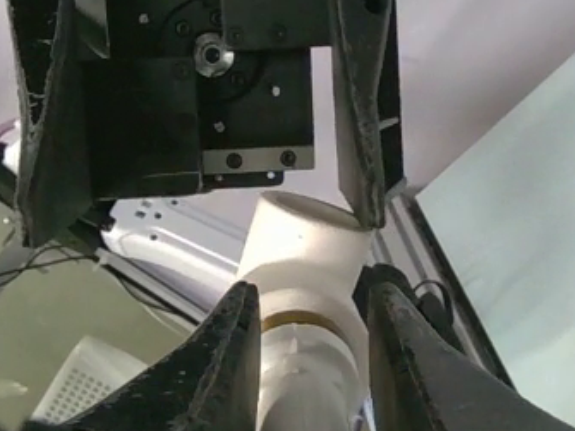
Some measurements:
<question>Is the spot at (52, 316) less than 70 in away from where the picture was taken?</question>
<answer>yes</answer>
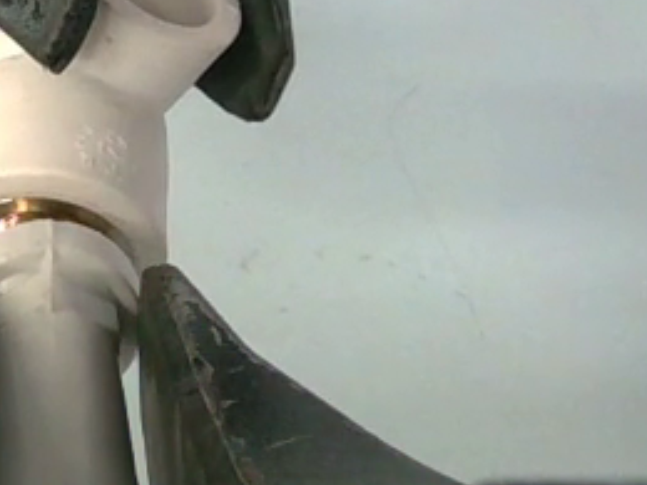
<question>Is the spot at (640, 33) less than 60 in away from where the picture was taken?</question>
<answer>yes</answer>
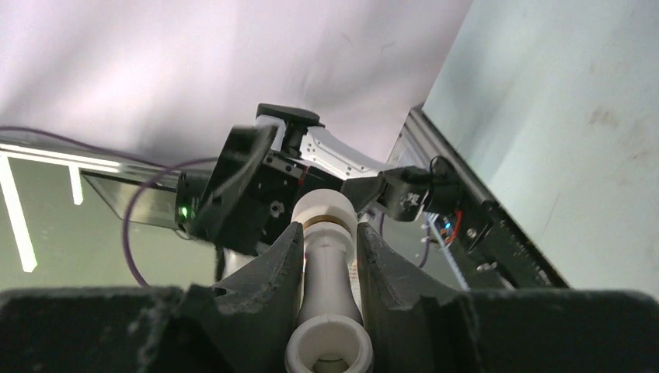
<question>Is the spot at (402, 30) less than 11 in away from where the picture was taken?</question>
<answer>no</answer>
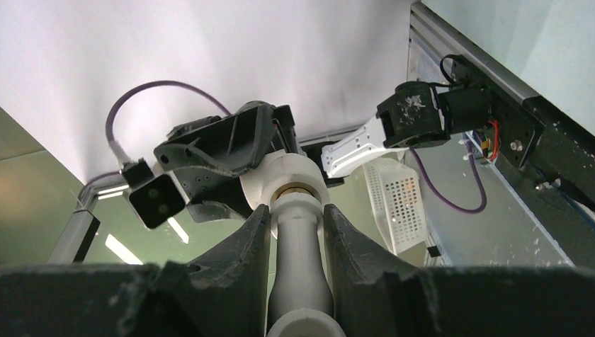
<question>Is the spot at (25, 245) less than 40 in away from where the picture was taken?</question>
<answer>no</answer>
